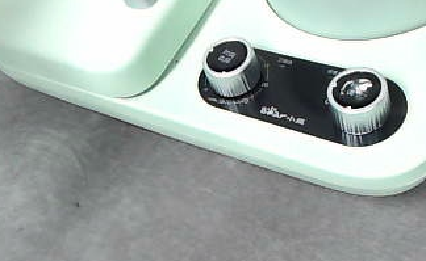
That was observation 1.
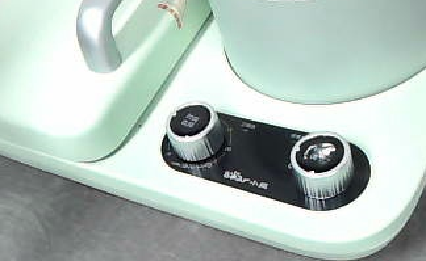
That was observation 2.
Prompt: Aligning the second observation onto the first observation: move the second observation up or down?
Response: up

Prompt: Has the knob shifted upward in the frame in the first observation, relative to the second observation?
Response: yes

